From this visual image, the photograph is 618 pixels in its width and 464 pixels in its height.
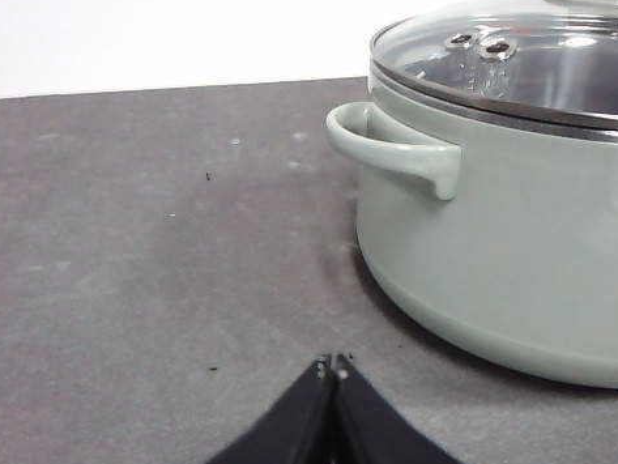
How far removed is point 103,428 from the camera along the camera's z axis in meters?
0.273

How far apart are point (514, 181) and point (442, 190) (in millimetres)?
31

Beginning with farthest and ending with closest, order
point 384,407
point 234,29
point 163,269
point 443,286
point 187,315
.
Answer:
1. point 234,29
2. point 163,269
3. point 187,315
4. point 443,286
5. point 384,407

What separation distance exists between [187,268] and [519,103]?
23.9cm

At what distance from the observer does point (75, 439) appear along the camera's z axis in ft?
0.879

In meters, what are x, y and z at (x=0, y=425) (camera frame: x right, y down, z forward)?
(-0.142, 0.089, 0.277)

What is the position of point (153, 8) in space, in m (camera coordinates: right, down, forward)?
(-0.182, -0.263, 0.720)

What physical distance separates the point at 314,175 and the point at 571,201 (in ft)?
0.992

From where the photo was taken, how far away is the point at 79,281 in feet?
1.243

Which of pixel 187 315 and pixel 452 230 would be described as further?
pixel 187 315

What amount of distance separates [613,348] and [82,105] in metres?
0.623

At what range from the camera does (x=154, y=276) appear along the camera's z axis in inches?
15.03

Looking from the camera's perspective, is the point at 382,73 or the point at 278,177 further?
the point at 278,177

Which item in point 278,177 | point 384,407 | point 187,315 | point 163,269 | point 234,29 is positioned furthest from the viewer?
point 234,29

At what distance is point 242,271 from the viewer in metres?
0.384

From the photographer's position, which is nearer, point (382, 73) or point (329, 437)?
point (329, 437)

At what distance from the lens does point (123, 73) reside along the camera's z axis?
74.8cm

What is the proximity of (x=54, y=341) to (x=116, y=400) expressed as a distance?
2.51 inches

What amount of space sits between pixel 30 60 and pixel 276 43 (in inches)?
11.45

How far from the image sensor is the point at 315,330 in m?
0.331

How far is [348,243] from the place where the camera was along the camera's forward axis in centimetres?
41.1

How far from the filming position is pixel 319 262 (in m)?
0.392

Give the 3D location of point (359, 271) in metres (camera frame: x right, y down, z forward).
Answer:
(0.033, 0.025, 0.380)
